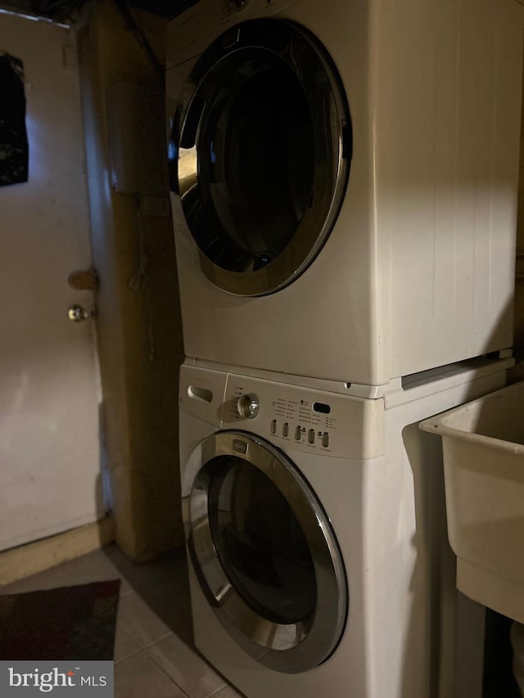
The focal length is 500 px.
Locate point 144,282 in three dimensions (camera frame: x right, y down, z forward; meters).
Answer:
(-0.40, -0.23, 1.73)

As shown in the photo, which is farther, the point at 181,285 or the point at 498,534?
the point at 181,285

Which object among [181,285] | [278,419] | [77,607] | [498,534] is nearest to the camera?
[498,534]

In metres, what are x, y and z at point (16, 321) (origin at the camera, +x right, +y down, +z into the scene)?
(-0.83, -0.09, 1.72)

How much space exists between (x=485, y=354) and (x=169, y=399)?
110cm

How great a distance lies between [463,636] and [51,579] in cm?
137

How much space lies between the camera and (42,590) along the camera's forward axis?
170cm

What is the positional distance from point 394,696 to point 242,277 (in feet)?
2.87

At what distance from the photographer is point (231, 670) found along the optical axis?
1251mm

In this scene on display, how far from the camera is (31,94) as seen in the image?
65.7 inches

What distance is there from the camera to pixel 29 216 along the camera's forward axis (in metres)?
1.71

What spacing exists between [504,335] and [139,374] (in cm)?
116

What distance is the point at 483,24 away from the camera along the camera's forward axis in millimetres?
998

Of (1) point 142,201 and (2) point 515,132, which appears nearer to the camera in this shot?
(2) point 515,132

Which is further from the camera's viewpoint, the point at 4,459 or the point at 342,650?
the point at 4,459

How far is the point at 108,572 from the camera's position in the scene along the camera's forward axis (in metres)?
1.79

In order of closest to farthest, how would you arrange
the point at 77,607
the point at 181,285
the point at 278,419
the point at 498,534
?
the point at 498,534 < the point at 278,419 < the point at 181,285 < the point at 77,607

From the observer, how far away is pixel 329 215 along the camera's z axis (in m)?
0.87

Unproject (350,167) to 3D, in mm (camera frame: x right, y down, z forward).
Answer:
(148, -305, 848)

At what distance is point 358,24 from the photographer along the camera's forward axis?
2.64ft

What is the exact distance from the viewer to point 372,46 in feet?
2.62

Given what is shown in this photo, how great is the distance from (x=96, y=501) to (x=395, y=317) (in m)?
1.53

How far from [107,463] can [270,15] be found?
1.59 metres
